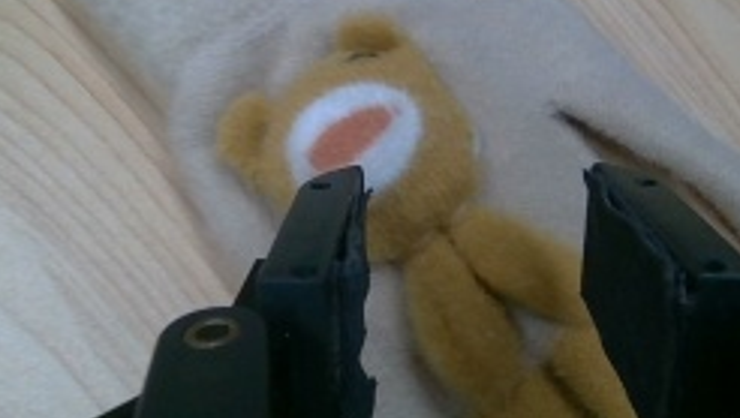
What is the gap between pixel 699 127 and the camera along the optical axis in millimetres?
142

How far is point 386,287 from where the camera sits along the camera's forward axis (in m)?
0.120

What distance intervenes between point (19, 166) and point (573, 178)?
0.115 metres

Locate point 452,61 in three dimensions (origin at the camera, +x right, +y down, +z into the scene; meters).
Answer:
(0.019, -0.033, 0.143)

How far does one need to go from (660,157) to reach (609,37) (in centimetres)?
3.2

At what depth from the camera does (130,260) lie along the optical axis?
0.444 ft

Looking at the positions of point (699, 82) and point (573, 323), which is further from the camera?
point (699, 82)

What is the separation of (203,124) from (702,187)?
0.357 feet

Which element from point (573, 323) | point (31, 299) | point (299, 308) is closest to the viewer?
point (299, 308)

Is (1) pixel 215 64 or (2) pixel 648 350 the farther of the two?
(1) pixel 215 64

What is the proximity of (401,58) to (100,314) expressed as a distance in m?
0.078

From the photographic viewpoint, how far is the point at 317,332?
0.233 feet

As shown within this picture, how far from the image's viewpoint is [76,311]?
13.2 centimetres

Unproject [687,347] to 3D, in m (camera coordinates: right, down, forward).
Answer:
(0.034, 0.015, 0.069)

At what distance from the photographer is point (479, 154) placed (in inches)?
5.32

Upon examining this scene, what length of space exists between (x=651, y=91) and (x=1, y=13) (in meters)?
0.147

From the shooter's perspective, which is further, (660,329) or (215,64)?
(215,64)

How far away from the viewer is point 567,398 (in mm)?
119

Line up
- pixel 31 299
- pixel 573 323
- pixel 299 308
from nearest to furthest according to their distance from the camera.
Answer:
pixel 299 308 → pixel 573 323 → pixel 31 299

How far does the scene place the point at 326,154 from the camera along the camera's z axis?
122mm

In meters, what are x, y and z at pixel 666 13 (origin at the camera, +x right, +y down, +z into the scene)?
(0.073, -0.048, 0.152)

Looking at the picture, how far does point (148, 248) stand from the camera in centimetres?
13.6
